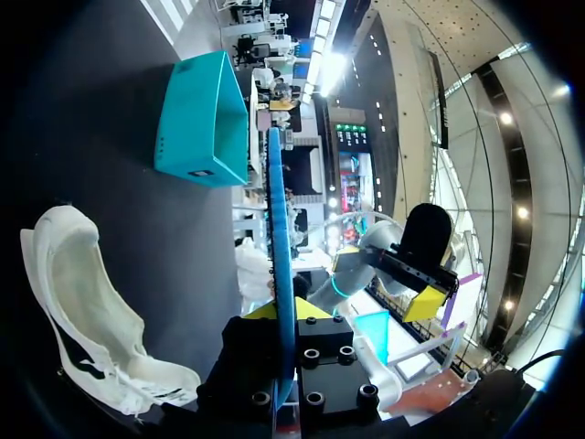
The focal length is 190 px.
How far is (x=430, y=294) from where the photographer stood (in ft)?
0.39

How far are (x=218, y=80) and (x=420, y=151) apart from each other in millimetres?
6401

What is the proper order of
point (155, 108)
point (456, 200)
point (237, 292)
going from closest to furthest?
point (155, 108), point (237, 292), point (456, 200)

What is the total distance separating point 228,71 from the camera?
387mm

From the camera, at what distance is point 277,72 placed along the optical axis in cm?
402.8

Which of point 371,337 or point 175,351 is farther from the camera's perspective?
point 371,337

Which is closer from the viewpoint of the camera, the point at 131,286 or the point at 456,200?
the point at 131,286

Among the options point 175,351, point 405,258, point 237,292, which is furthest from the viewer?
point 237,292

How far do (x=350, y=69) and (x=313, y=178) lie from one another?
474.8cm

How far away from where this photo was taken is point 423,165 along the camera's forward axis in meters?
4.73

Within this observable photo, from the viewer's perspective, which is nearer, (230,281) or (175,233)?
(175,233)

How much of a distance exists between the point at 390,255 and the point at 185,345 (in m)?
0.49

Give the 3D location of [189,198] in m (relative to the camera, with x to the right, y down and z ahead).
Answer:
(-0.285, -0.071, 0.491)

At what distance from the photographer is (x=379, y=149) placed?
6027 millimetres

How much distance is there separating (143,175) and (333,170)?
6.86 meters

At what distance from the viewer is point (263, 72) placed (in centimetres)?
366.2

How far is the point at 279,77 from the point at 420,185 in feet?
17.73

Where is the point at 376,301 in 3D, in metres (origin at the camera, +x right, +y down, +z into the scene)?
(2.414, 2.176, 4.773)

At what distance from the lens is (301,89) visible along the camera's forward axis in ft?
18.49

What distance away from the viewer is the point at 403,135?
187.12 inches

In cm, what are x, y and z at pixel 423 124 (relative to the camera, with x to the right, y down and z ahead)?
(414.0, -308.9, 436.8)

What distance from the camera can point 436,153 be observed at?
4345 mm

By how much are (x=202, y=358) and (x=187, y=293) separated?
213 millimetres
